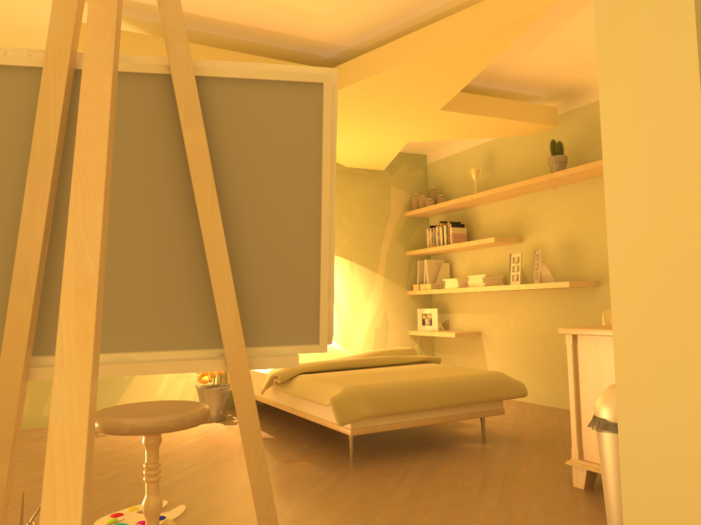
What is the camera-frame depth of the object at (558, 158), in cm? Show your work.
Edges: (551, 139), (560, 170)
Physical span across the line of sight: about 24.2 cm
Span in the image = sqrt((560 - 551)^2 + (170 - 139)^2) = 32 px
Focal length: about 610 px
Distance from the camera = focal length * physical span / span in the image = 610 * 24.2 / 32 = 461.3 cm
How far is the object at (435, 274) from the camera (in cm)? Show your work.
Edges: (436, 259), (436, 288)
Physical span across the line of sight: about 28.2 cm
Span in the image = 288 - 259 = 29 px
Distance from the camera = focal length * physical span / span in the image = 610 * 28.2 / 29 = 593.2 cm
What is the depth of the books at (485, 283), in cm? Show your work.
Edges: (468, 283), (502, 282)
Physical span across the line of sight: about 29.3 cm
Span in the image = sqrt((502 - 468)^2 + (283 - 282)^2) = 34 px
Distance from the camera = focal length * physical span / span in the image = 610 * 29.3 / 34 = 525.7 cm
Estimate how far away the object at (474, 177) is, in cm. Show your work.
Edges: (480, 166), (475, 193)
Physical span across the line of sight: about 24.4 cm
Span in the image = sqrt((480 - 475)^2 + (193 - 166)^2) = 27 px
Distance from the camera = focal length * physical span / span in the image = 610 * 24.4 / 27 = 551.3 cm
